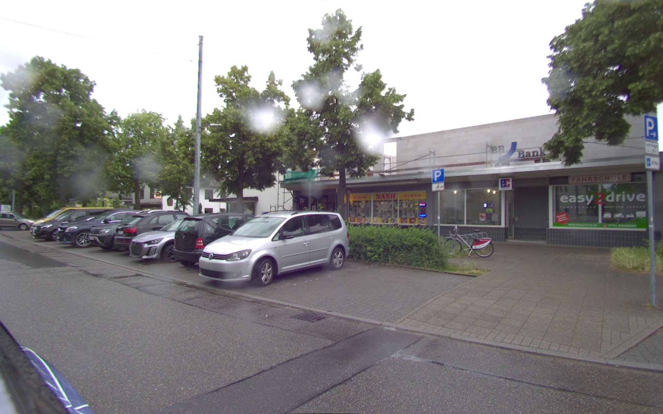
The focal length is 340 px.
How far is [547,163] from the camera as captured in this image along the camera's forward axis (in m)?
15.9

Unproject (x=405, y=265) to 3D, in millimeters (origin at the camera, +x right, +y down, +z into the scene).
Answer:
(2347, 1705, 10177)

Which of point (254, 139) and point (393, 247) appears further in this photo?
point (254, 139)

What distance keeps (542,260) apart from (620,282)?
3.43 meters

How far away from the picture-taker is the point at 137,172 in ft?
115

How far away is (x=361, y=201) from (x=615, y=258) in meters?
14.8

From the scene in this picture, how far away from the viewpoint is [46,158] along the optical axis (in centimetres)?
2606

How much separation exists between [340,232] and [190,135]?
1691 cm

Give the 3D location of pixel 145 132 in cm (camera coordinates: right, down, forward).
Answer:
(-1727, -683, 3289)

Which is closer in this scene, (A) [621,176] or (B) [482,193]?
(A) [621,176]

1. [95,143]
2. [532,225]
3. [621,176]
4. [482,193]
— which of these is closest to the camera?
[621,176]

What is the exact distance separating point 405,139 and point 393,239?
12.8 meters

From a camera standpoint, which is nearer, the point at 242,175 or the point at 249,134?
the point at 249,134

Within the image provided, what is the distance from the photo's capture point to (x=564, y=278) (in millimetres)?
8218

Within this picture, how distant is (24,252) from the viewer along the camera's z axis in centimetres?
1451

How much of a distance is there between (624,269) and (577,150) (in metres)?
4.99

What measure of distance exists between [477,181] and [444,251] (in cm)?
1086

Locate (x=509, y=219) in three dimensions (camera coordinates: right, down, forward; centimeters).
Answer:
(1001, 71, 1883)

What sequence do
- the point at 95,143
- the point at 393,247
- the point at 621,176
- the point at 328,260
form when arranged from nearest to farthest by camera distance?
the point at 328,260 < the point at 393,247 < the point at 621,176 < the point at 95,143

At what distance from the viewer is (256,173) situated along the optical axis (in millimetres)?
24962

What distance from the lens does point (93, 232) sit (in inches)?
561

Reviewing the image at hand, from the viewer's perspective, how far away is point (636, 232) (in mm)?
14967

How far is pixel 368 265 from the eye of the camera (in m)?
10.8
